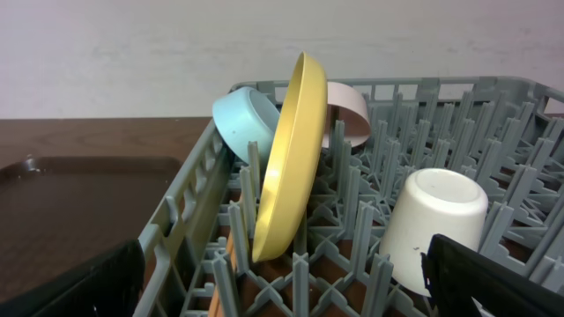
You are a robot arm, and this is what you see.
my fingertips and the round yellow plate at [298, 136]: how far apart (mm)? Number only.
95

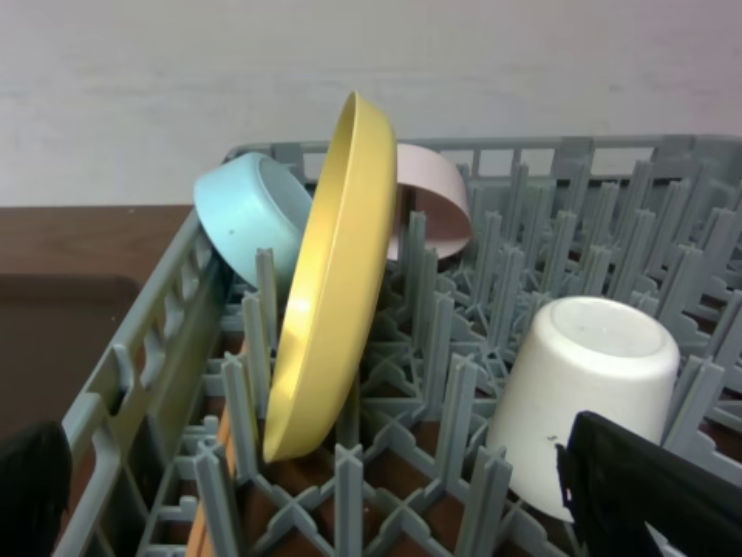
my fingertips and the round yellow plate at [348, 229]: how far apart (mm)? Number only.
97

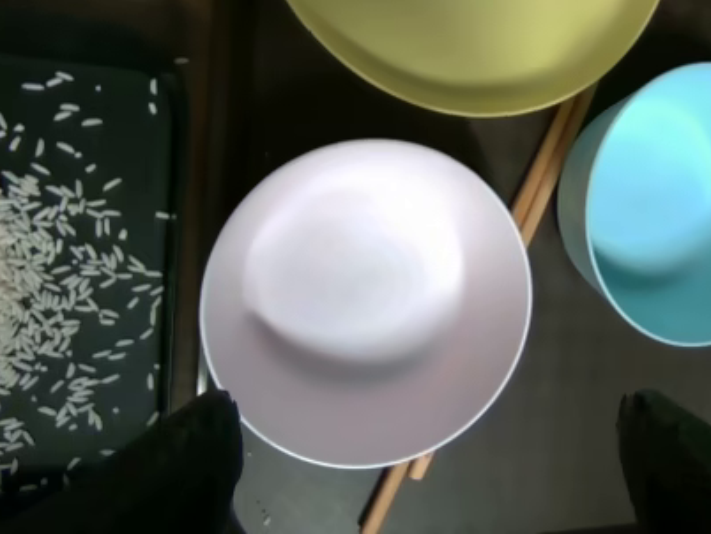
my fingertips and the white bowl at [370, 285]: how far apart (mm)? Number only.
157

